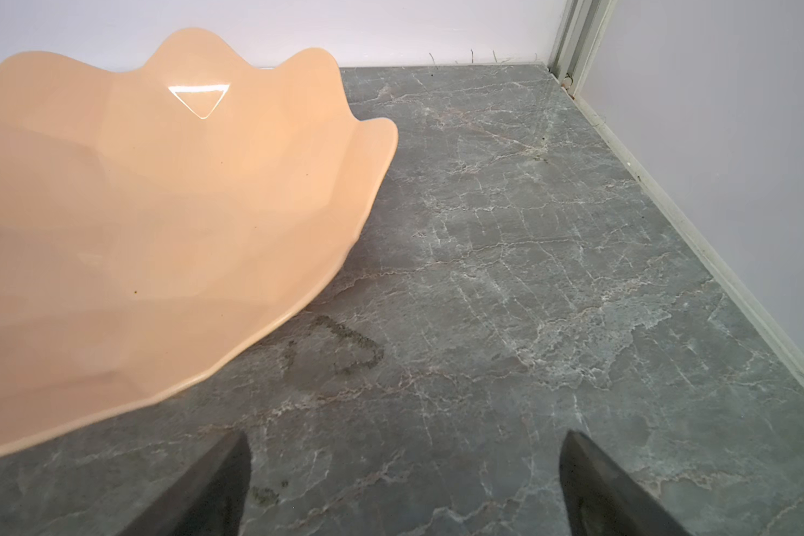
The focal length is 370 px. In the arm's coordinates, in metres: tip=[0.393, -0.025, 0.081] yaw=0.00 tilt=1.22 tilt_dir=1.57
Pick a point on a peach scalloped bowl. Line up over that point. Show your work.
Peach scalloped bowl: pixel (102, 214)
Spot straight below the gripper: (399, 512)
Error right in the picture ≈ -0.181 m
Error up in the picture ≈ 0.134 m
Picture right, in the arm's axes = (cos(yaw), sin(yaw)) = (cos(0.00), sin(0.00)) = (1.000, 0.000)
Picture up, in the arm's axes = (-sin(yaw), cos(yaw)) = (0.000, 1.000)
Move = error right · picture right + error up · picture up = -0.181 · (1.000, 0.000) + 0.134 · (0.000, 1.000) = (-0.181, 0.134) m
Target = tip + move = (0.393, -0.025) + (-0.181, 0.134) = (0.212, 0.109) m
Distance to move = √((-0.181)² + 0.134²) = 0.225 m
Lined up to begin with (within 0.02 m)? 0.225 ≥ 0.02, so no
